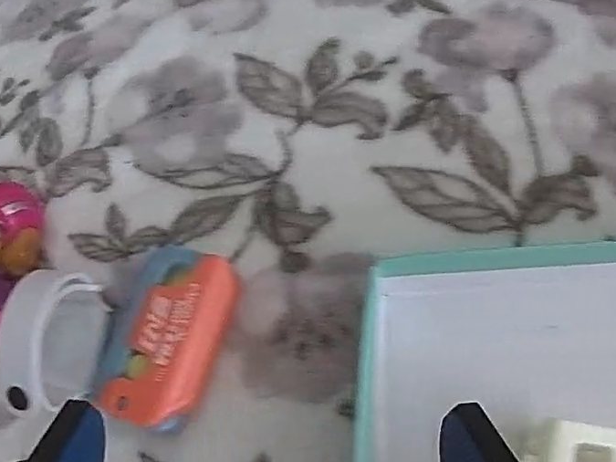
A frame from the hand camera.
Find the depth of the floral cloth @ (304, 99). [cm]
Estimated at 25.2 cm.
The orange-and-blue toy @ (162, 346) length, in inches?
It comes to about 2.7 in.
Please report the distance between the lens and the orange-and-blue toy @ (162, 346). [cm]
Maybe 20.1 cm.
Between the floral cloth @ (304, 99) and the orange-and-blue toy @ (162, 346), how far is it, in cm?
I'd say 13.0 cm.
